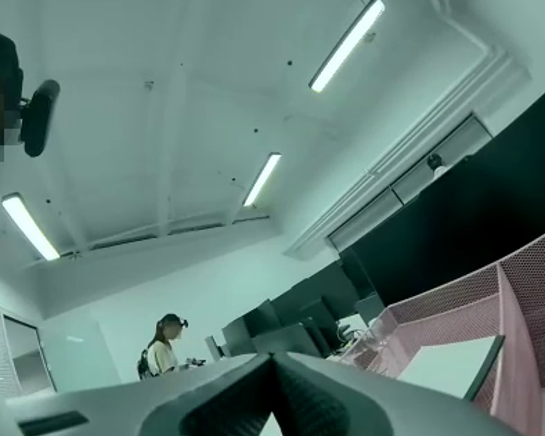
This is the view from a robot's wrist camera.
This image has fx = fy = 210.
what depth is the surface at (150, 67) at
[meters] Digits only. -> 1.608
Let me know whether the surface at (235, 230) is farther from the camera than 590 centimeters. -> no
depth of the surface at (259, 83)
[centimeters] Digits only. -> 237.5
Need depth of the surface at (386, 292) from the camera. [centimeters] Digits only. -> 41.9
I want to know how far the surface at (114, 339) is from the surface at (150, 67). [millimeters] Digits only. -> 3413
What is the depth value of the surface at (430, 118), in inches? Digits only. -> 86.6
